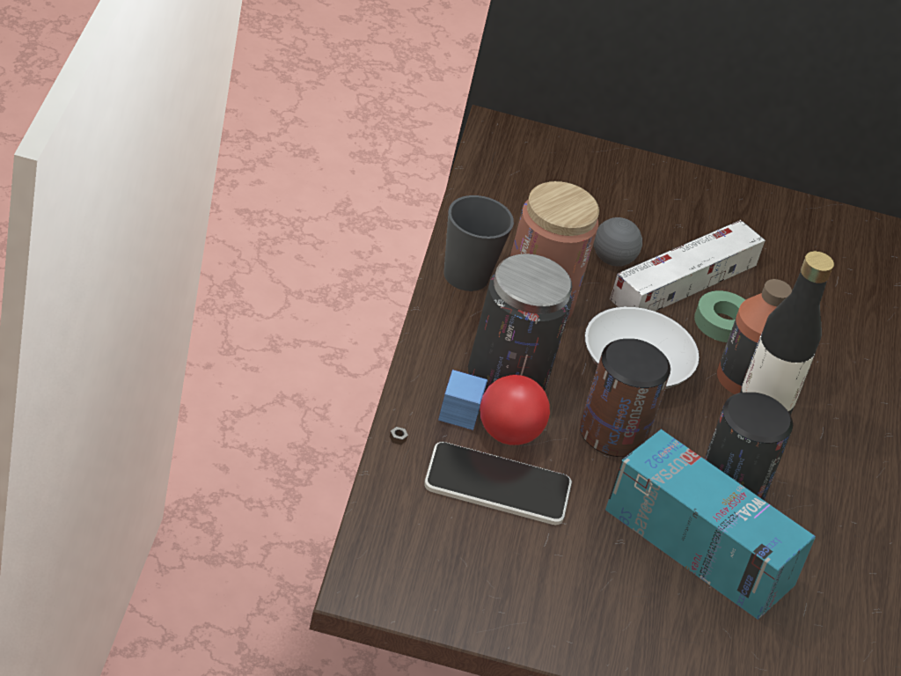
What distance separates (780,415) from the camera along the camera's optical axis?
243.8 centimetres

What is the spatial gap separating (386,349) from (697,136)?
3.441 feet

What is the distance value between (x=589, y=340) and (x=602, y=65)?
1.515ft

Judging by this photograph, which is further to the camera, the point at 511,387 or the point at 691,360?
the point at 691,360

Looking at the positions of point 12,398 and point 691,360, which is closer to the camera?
point 12,398

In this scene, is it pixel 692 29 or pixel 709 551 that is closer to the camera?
pixel 709 551

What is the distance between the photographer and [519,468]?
96.73 inches

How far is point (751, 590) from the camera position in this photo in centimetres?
235.9

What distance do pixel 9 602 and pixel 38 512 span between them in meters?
0.096

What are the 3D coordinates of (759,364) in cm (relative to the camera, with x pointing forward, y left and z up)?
(252.0, -32.8, -2.8)

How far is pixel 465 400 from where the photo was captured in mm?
2473

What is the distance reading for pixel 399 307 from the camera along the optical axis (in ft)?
13.016

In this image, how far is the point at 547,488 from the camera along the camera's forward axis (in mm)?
2443

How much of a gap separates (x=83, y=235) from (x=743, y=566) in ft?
2.373

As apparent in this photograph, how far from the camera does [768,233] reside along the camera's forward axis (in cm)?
284.6

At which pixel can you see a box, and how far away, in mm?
[688,268], 2701 mm

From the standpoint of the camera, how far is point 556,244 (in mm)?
2553

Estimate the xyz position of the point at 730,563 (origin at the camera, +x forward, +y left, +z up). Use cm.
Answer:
(236.2, -27.9, -22.4)

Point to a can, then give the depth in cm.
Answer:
(750, 440), 241.0 cm
